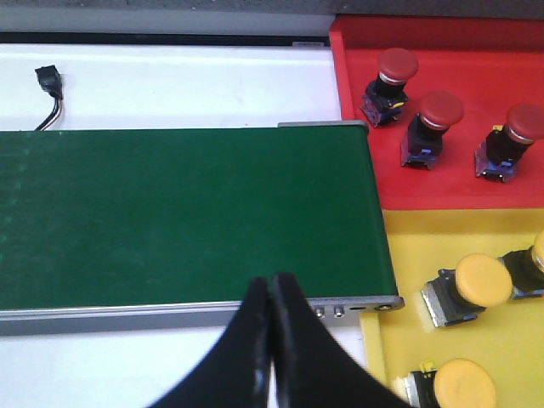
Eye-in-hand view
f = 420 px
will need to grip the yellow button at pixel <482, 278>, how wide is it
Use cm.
The true width of the yellow button at pixel <482, 278> is 3.8 cm.
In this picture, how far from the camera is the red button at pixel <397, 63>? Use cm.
From the lens, the red button at pixel <397, 63> is about 39.0 cm away.
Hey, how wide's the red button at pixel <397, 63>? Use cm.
Edge to edge, the red button at pixel <397, 63> spans 3.5 cm.
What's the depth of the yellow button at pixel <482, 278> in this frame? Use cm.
From the look of it, the yellow button at pixel <482, 278> is 29.2 cm from the camera.
